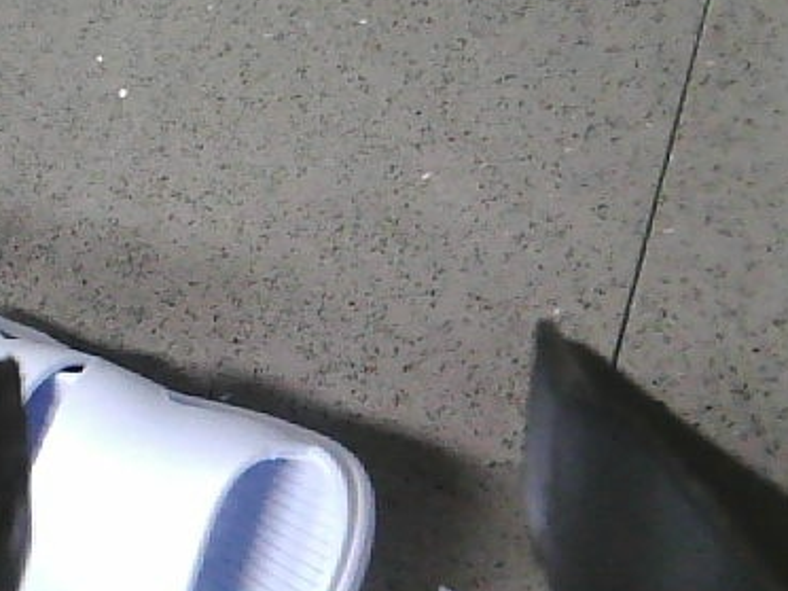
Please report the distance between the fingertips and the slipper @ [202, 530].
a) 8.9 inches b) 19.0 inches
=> a
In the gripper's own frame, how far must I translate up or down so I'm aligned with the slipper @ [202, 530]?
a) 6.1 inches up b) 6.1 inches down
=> b
